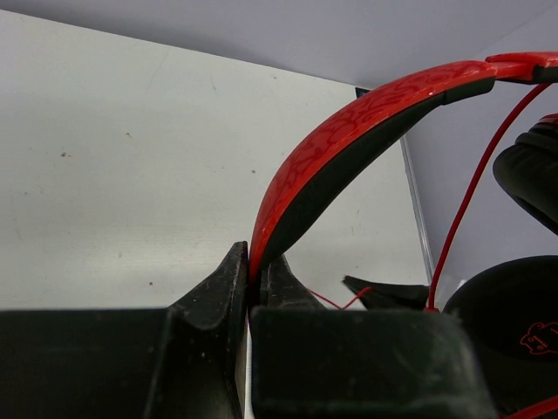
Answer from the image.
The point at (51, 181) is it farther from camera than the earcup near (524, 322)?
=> Yes.
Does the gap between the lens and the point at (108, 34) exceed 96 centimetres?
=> No.
